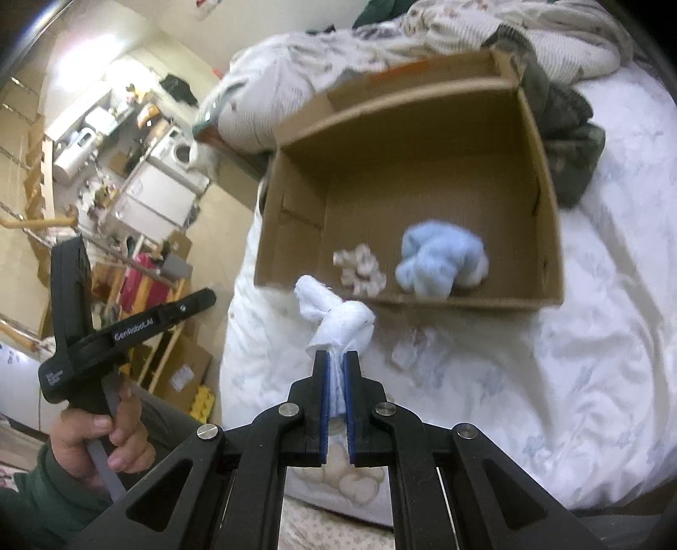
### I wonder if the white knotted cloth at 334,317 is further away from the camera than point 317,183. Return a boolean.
false

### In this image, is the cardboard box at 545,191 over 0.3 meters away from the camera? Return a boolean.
false

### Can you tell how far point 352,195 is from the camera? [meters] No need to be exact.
It's about 0.34 meters away.

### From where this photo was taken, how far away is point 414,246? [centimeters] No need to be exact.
23 centimeters from the camera.

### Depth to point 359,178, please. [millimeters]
Around 332 millimeters.

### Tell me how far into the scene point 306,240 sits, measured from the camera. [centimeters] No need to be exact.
33 centimeters, roughly.

